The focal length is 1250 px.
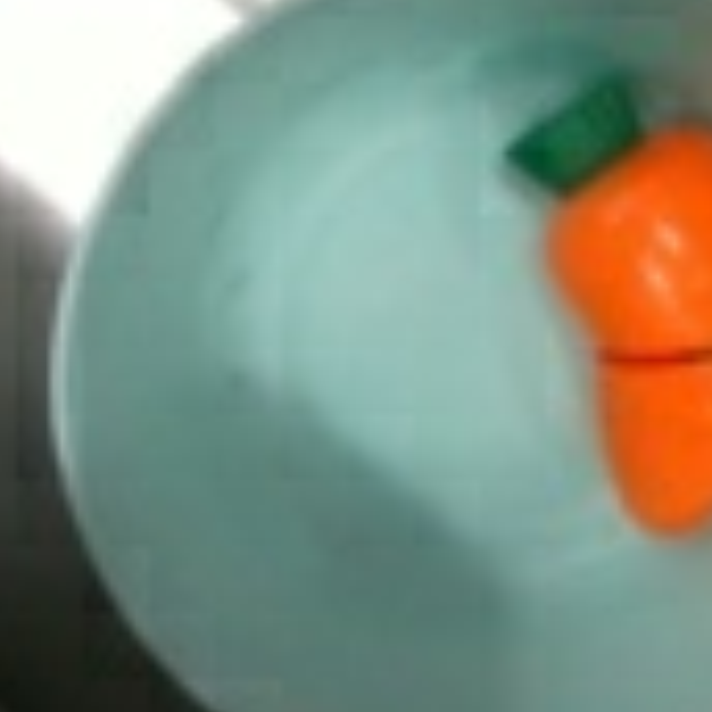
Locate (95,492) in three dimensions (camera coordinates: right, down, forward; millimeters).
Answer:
(-39, 21, 190)

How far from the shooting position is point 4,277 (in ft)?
0.755

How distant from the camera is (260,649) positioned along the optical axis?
0.204 metres

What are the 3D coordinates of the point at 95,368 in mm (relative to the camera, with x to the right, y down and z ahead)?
(-39, 2, 190)

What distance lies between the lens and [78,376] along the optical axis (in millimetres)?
186

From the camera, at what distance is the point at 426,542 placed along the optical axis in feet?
0.750

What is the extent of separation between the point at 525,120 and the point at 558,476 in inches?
2.49

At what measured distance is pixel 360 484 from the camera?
0.229 meters

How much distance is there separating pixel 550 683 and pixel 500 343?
2.34 inches

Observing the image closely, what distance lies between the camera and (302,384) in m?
0.228

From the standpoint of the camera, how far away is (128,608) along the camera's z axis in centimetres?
18.9

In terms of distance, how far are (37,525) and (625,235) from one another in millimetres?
123

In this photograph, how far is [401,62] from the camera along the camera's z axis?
201mm

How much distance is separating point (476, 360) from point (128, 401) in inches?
2.46

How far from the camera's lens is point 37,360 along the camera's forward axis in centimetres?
23.2

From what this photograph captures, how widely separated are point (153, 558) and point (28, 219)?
0.068 metres

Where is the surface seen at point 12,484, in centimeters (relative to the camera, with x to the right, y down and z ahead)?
(-6.4, 2.4, 23.7)

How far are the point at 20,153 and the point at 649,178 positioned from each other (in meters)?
0.109
